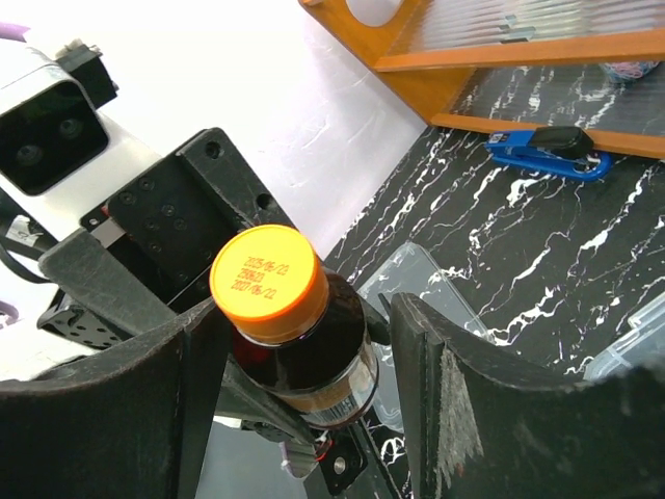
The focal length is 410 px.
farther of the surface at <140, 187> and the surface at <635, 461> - The surface at <140, 187>
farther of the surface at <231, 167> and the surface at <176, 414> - The surface at <231, 167>
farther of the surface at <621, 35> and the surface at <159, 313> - The surface at <621, 35>
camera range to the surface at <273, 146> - 0.679 m
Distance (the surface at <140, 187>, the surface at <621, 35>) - 0.352 m
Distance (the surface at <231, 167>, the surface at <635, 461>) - 0.174 m
